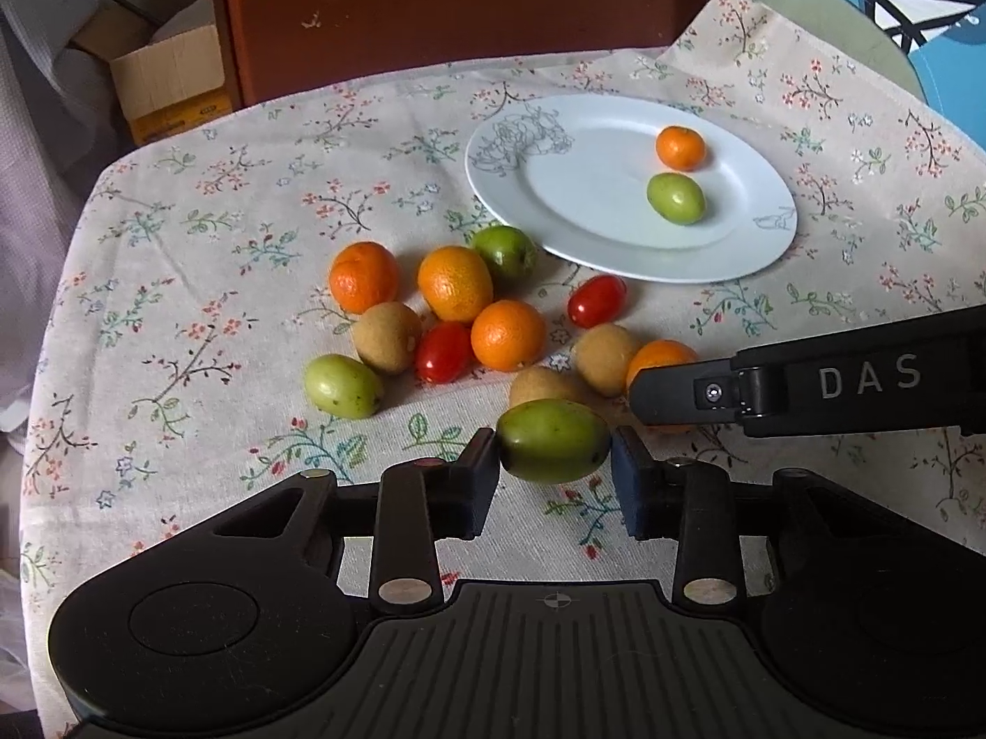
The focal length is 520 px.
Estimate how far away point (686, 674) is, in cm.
4.6
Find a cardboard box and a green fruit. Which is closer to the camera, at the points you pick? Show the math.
Cardboard box: at (170, 77), depth ≈ 36.5 cm
Green fruit: at (554, 441), depth ≈ 14.2 cm
Compare the depths: 14.2 < 36.5
Closer to the camera: green fruit
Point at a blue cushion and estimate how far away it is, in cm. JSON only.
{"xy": [907, 8], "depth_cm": 28.2}
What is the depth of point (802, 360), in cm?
9.4
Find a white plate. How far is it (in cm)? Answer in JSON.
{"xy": [593, 210], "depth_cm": 28.9}
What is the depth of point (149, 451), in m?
0.162
